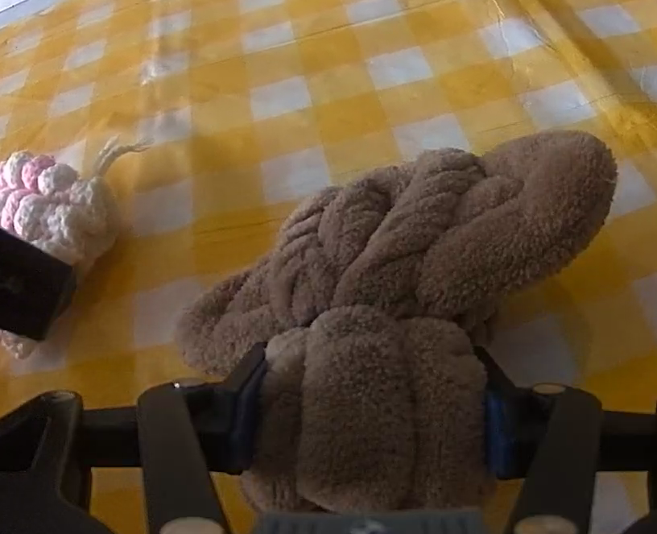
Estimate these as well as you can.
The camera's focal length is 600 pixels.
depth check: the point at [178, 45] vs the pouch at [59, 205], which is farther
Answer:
The point at [178, 45]
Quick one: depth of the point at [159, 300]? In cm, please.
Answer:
Approx. 23.4 cm
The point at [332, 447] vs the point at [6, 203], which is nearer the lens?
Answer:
The point at [332, 447]
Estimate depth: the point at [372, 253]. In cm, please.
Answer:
Approx. 12.9 cm
